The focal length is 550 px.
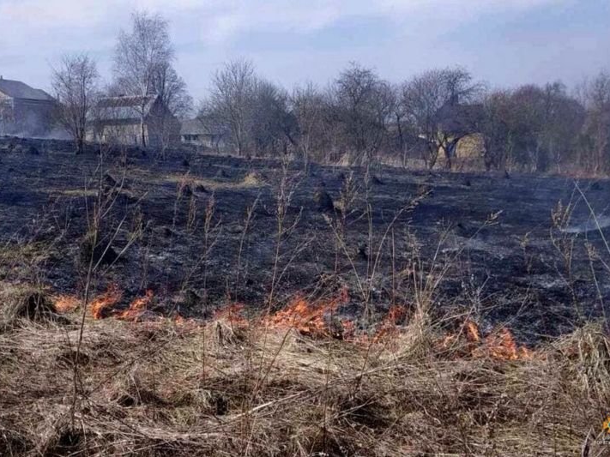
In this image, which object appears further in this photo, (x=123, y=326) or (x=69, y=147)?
(x=69, y=147)

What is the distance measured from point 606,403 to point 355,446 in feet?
4.53

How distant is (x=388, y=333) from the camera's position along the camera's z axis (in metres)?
3.95

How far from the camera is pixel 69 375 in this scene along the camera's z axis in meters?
3.32

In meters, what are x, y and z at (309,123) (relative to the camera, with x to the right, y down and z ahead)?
(0.20, -4.98, 25.80)

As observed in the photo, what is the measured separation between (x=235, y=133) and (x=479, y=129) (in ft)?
41.1

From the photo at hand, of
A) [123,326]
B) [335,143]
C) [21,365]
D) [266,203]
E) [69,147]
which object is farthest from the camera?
[335,143]

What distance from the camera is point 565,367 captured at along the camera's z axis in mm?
3303

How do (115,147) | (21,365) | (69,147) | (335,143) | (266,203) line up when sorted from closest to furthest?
(21,365) < (266,203) < (115,147) < (69,147) < (335,143)

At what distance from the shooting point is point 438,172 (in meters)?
23.5

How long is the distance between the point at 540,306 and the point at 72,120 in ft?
55.8

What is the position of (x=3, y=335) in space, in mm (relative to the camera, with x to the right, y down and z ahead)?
(-2134, 760, 3855)

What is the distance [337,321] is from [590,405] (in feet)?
6.50

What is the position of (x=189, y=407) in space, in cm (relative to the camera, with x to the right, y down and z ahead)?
(-65, 101, 308)

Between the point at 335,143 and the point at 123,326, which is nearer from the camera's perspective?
the point at 123,326

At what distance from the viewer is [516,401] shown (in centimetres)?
308

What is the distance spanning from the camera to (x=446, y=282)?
6733 millimetres

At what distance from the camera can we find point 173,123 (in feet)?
85.6

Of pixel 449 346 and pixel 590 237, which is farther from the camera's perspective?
pixel 590 237

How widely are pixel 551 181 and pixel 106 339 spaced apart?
20.8m

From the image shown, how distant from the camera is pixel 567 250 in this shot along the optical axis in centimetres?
347

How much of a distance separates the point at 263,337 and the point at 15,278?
10.1ft

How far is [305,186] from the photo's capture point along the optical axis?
15509 millimetres
